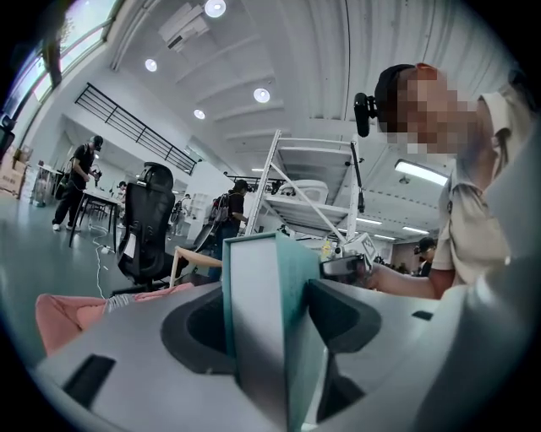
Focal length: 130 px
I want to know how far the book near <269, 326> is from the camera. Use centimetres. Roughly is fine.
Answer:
7
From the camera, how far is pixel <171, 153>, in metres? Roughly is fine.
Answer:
4.47
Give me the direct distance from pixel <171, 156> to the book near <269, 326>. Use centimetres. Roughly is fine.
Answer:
685
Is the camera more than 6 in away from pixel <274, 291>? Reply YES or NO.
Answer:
NO.
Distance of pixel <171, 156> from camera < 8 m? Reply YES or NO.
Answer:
YES.
